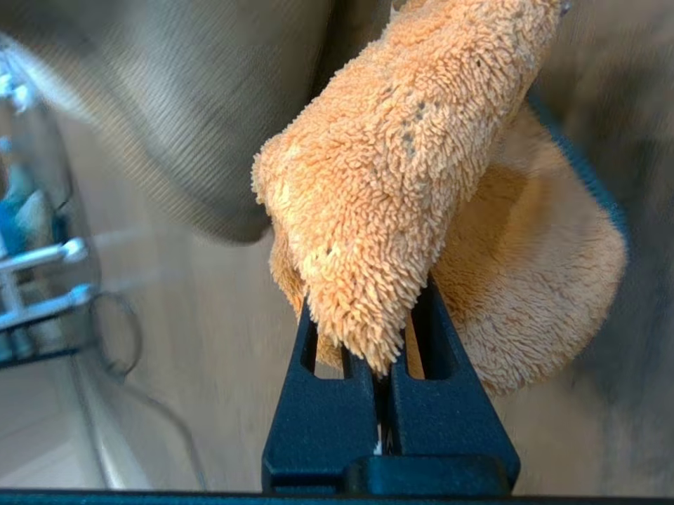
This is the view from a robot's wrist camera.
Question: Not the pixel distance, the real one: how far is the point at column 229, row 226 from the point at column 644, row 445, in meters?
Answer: 0.249 m

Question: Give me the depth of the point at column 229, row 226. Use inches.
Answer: 11.6 in

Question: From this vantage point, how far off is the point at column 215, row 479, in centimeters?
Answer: 76.4 cm

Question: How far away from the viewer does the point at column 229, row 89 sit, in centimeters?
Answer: 22.8 cm

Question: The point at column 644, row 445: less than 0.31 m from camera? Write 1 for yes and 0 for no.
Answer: 1

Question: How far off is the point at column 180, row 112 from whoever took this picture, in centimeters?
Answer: 23.7 cm

